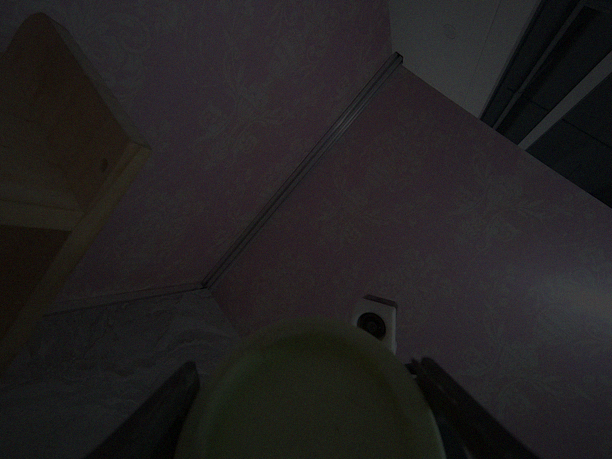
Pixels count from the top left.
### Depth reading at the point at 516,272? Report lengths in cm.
64 cm

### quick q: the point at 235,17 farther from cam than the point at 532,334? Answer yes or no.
No

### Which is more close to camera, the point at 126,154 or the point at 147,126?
The point at 126,154

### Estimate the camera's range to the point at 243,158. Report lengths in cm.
65 cm

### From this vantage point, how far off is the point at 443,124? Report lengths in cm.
73 cm

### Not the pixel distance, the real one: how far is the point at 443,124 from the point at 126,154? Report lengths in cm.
81 cm

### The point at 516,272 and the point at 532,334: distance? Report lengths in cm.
14 cm

